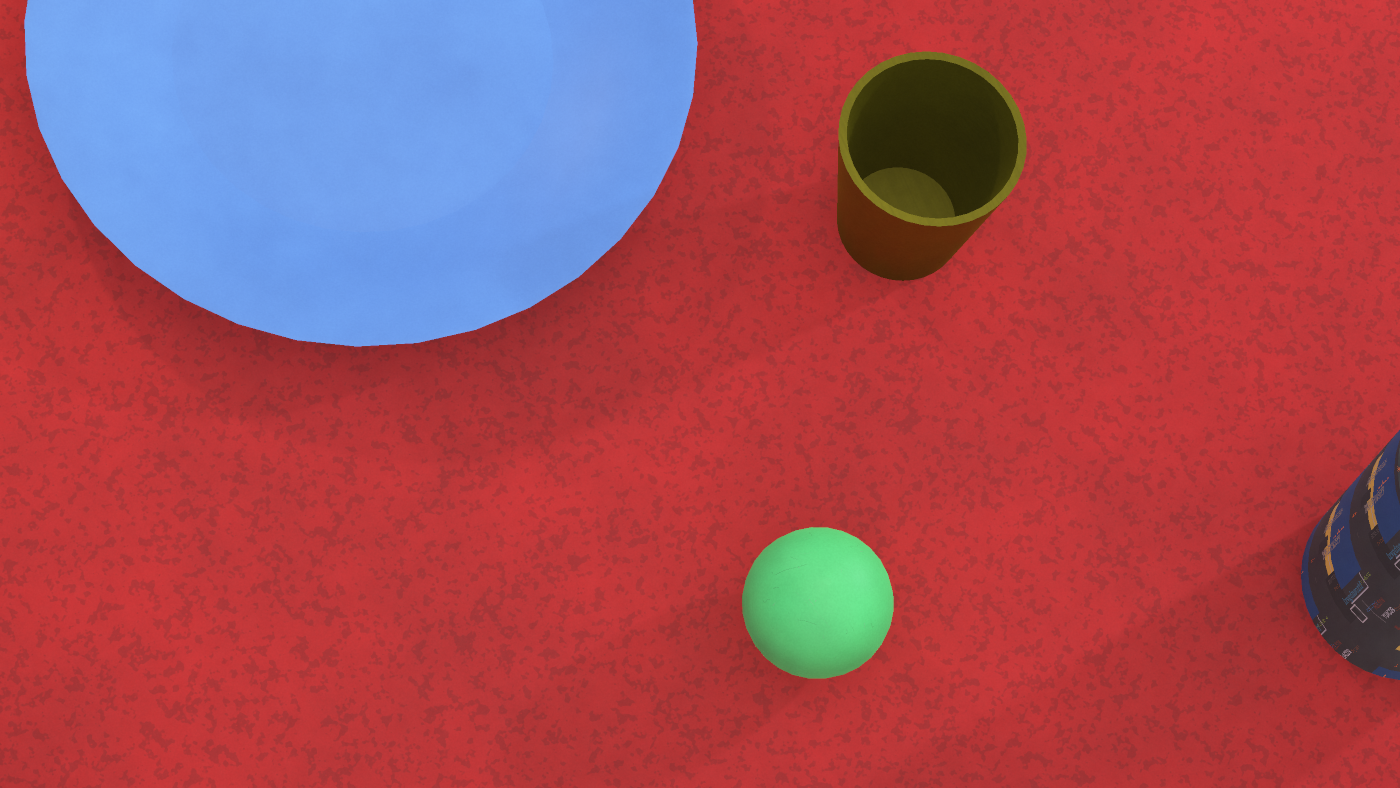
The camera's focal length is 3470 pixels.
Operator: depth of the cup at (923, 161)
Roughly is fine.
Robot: The distance from the camera to the cup at (923, 161) comes out to 1.3 metres.
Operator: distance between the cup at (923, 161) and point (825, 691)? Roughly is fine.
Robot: The vector from the cup at (923, 161) to point (825, 691) has a length of 0.2 metres.
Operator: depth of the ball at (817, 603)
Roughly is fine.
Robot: The ball at (817, 603) sits 1.2 metres from the camera.
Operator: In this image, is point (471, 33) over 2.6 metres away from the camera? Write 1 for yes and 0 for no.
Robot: 0
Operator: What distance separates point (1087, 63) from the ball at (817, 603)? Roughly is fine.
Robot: The distance of point (1087, 63) from the ball at (817, 603) is about 0.3 metres.
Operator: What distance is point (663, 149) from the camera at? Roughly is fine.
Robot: Seen from the camera, point (663, 149) lies at a depth of 1.3 metres.
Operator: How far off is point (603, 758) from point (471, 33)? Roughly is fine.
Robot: The distance from point (471, 33) to point (603, 758) is 0.3 metres.
